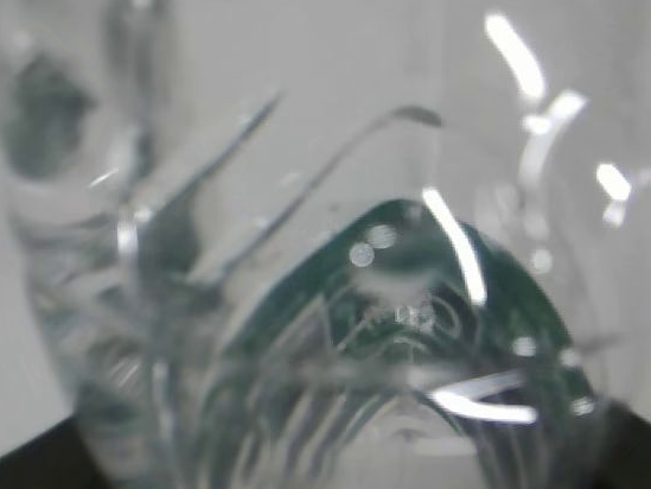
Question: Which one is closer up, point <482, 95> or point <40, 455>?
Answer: Point <40, 455>

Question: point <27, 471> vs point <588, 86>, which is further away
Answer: Point <588, 86>

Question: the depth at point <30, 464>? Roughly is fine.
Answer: 0.07 metres

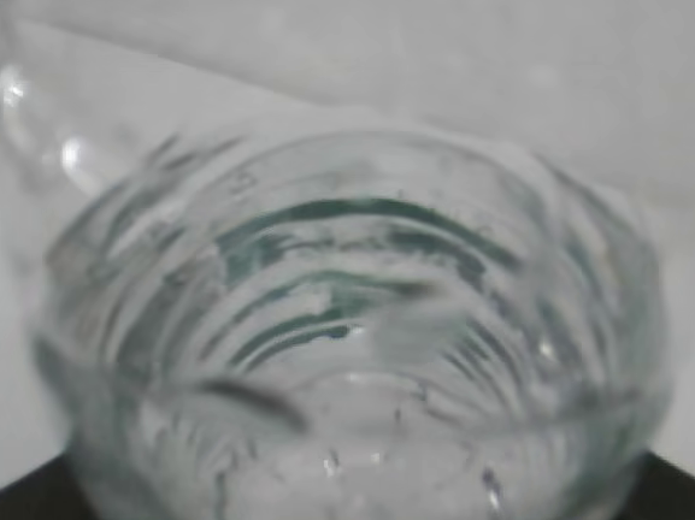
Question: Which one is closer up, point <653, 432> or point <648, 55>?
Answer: Point <653, 432>

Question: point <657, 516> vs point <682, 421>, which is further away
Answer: Point <682, 421>

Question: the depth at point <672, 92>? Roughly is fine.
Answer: 0.40 metres

